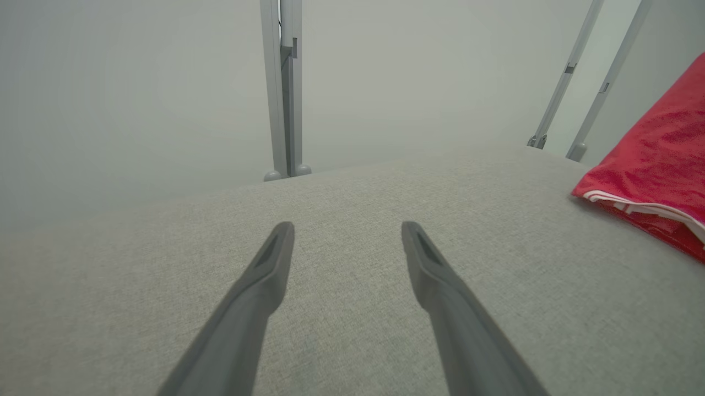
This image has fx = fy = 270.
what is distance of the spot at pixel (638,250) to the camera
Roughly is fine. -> 26 centimetres
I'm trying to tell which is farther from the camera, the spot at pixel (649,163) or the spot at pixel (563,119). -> The spot at pixel (563,119)
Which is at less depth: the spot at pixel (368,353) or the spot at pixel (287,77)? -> The spot at pixel (368,353)
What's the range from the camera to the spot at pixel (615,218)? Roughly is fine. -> 31 centimetres
